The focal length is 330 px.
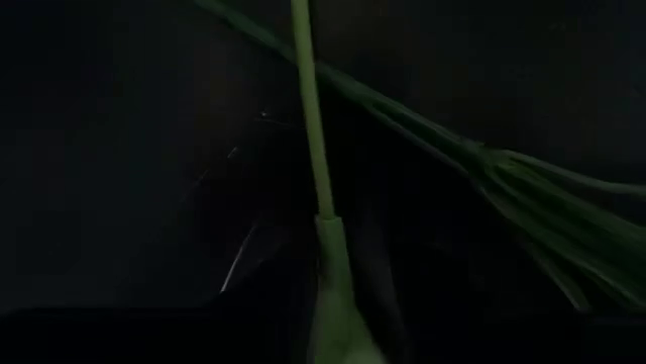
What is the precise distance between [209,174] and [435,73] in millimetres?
78

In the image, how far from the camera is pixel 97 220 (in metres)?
0.115

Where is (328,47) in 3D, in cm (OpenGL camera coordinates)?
(0.1, 4.0, -9.6)

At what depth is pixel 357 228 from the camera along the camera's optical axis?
0.103 meters

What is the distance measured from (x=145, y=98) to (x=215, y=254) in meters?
0.056

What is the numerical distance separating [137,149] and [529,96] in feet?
0.407

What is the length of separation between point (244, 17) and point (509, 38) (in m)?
0.077

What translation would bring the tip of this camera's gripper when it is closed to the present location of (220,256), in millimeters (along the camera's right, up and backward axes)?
(-47, -7, -5)

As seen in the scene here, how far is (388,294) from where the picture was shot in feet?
0.345

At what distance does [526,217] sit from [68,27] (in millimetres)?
152

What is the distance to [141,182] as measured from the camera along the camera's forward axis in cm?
11.0

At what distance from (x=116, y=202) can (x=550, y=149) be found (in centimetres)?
14.3

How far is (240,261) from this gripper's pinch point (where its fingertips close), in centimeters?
4.1

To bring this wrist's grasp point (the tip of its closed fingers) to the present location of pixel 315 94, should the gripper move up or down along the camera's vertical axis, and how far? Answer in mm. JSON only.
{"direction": "up", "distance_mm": 45}

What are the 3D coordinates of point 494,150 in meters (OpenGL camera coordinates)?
(0.050, 0.010, -0.096)

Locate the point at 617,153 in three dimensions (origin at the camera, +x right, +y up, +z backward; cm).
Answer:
(8.8, 0.9, -9.8)

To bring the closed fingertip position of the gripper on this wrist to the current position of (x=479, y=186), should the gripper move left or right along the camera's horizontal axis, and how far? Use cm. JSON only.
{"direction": "right", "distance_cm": 3.6}

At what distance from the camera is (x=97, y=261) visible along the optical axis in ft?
0.389

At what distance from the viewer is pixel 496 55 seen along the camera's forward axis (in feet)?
0.309

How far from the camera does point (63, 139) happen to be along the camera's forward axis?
10.9cm

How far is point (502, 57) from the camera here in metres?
0.094

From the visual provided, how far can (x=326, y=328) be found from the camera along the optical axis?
106 millimetres
